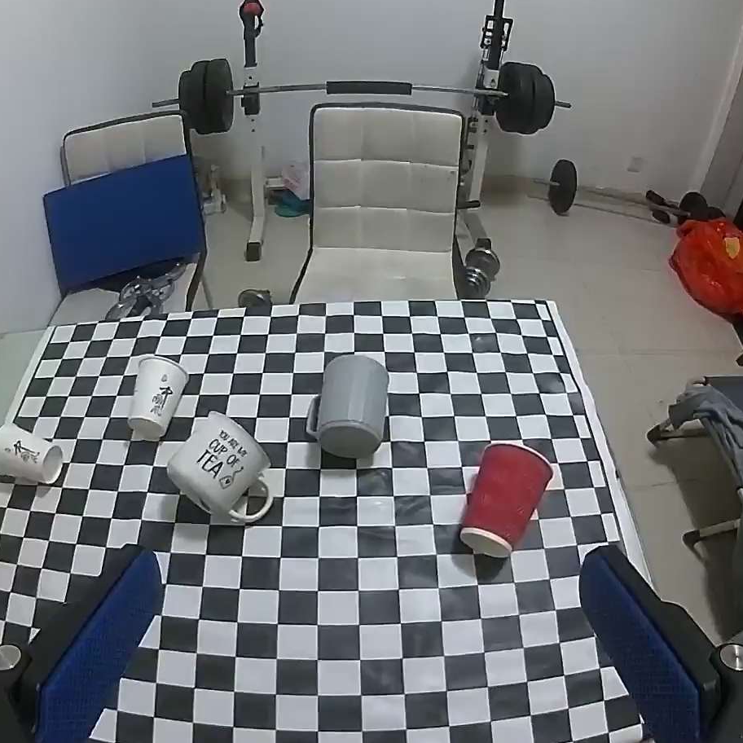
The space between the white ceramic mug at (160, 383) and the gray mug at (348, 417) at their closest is 18.6cm.
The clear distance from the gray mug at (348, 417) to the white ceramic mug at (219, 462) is 6.5cm.
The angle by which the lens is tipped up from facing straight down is 41°.
